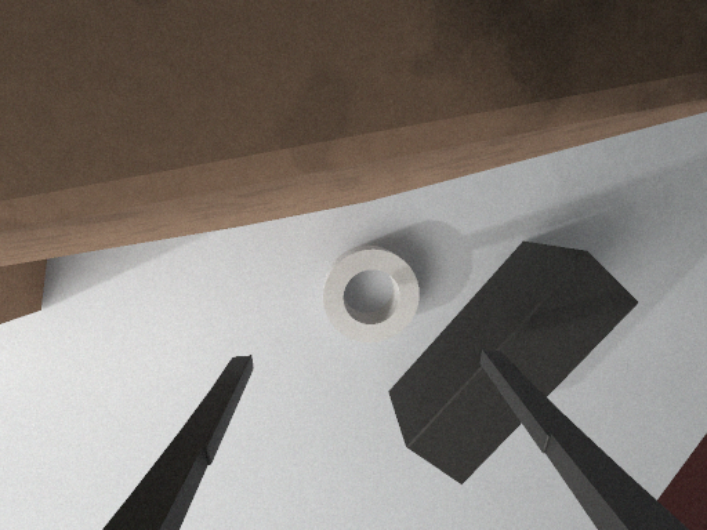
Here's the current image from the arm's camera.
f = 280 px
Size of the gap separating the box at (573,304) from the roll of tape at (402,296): 30 mm
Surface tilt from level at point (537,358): 0 degrees
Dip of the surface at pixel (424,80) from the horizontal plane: 0 degrees
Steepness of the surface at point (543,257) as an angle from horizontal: 90 degrees
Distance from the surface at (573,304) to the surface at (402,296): 82 mm
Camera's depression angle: 78 degrees
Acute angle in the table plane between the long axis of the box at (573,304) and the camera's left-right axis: 50 degrees
